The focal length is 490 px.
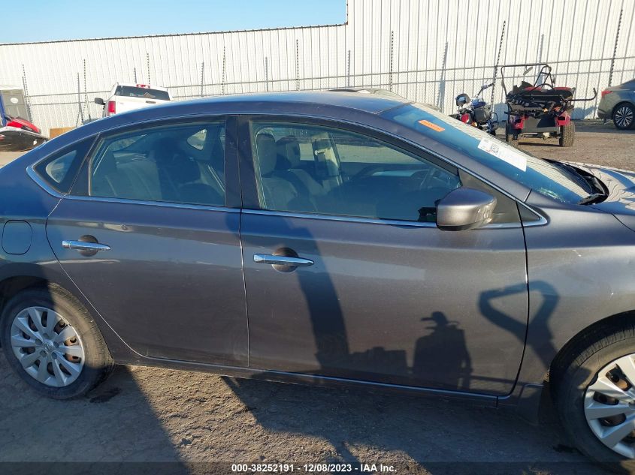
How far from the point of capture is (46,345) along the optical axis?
9.62 feet

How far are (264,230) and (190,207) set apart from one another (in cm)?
46

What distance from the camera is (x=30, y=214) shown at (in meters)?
2.79

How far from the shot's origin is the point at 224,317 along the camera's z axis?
8.36ft

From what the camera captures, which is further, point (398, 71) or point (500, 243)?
point (398, 71)

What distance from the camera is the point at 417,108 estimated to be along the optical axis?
116 inches

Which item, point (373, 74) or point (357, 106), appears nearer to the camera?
point (357, 106)

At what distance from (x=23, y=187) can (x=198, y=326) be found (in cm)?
135

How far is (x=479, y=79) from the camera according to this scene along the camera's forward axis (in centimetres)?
1931

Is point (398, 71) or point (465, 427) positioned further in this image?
point (398, 71)

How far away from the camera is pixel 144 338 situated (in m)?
2.76

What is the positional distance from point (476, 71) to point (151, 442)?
1963 centimetres

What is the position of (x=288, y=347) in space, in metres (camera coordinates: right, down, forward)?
(-0.15, 0.56, 2.52)

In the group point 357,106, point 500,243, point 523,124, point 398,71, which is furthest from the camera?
point 398,71

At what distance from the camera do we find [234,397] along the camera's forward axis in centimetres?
300

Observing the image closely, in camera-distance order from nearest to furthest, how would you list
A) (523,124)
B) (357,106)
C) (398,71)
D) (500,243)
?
(500,243)
(357,106)
(523,124)
(398,71)

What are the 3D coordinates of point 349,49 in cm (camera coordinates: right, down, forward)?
(132, -769, 2008)

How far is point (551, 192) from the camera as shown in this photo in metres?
2.36

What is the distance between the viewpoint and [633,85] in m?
14.4

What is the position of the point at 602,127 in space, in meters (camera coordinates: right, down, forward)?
(9.40, -3.62, 16.25)

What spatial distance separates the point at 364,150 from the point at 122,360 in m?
1.85

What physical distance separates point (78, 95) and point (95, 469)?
2267cm

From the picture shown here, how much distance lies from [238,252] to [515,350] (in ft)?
4.51
